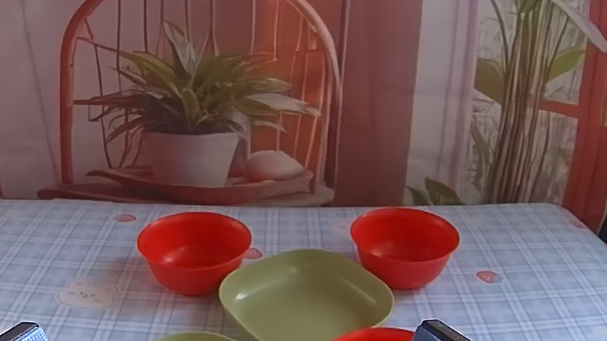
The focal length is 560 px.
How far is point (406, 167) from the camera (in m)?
0.84
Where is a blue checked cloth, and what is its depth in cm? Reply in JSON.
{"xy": [528, 280], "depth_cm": 55.9}
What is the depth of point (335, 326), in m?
0.51
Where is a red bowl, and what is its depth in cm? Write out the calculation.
Pixel: (190, 250)
Opposite edges: (140, 254), (244, 254)
Size in pixels = 244 - 140 = 104 px
True size: about 10.7 cm
Depth = focal length * true size / size in pixels = 560 * 10.7 / 104 = 57.6 cm
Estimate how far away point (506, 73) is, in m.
0.75
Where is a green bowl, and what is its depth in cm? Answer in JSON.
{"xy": [295, 300], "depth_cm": 54.1}
